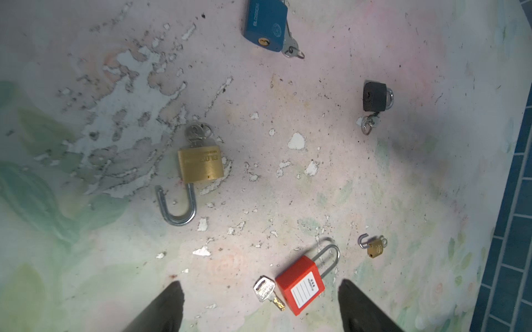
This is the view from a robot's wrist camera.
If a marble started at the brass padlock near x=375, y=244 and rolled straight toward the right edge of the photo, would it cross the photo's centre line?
No

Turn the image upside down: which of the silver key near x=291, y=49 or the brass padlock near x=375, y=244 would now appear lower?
The silver key

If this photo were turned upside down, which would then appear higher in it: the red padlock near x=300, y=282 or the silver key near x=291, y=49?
The red padlock

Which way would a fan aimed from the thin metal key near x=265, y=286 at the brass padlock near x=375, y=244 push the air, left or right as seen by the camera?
Right

